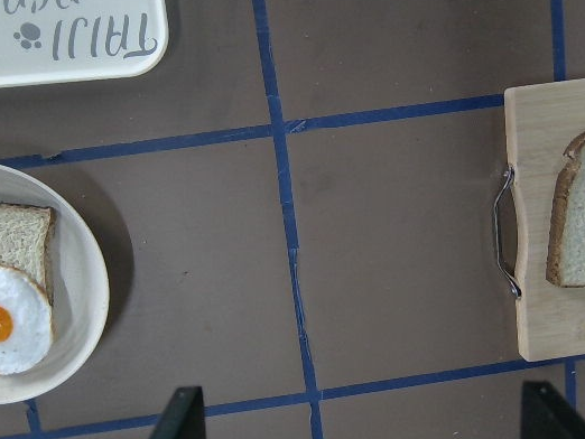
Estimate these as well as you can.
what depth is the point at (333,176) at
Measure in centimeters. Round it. 43 cm or so.
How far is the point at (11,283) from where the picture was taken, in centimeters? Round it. It's 42 cm away.
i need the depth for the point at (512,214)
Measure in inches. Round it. It's about 17 in away.
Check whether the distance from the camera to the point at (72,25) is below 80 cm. Yes.
